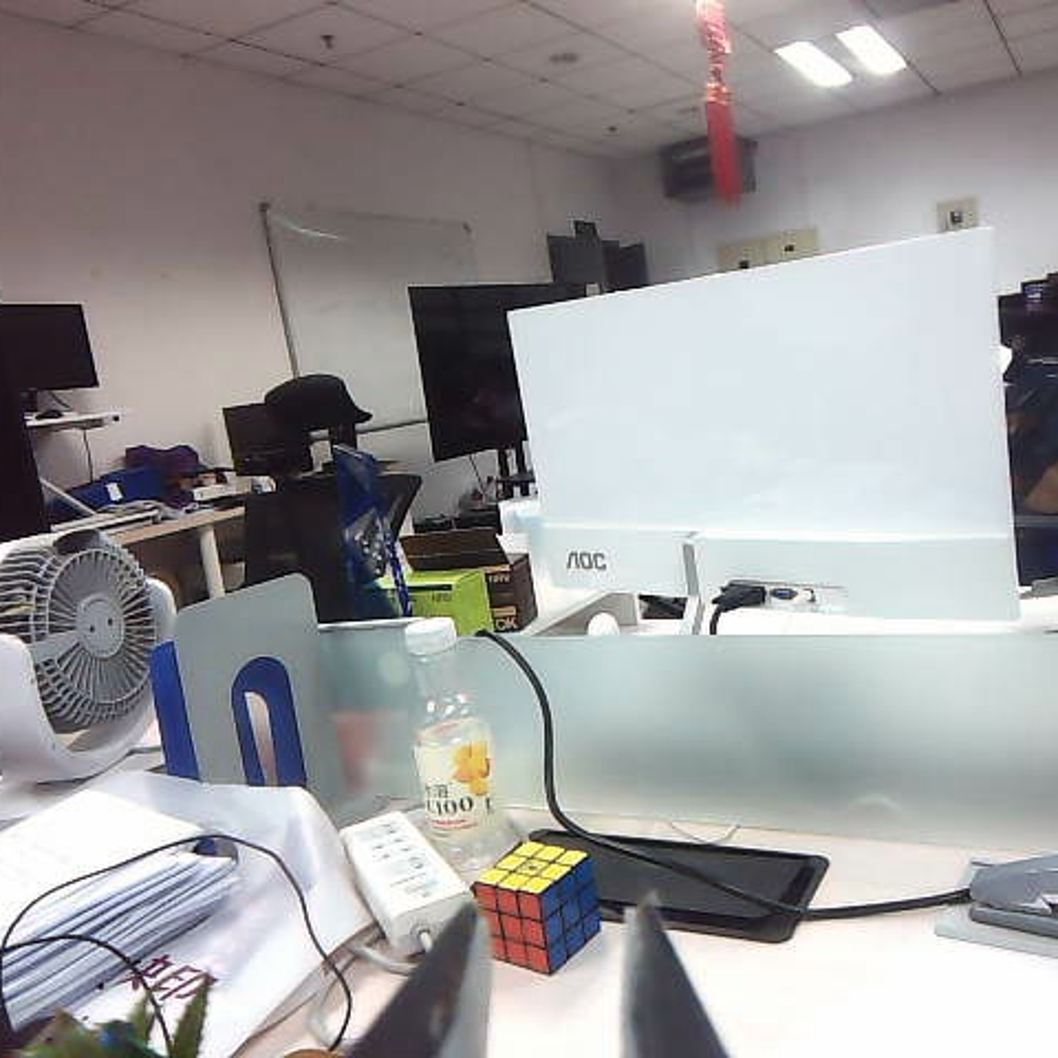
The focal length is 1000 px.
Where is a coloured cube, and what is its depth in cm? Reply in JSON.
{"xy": [538, 904], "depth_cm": 65.7}
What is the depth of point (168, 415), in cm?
445.2
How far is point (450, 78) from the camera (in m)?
5.388
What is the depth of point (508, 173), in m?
6.460
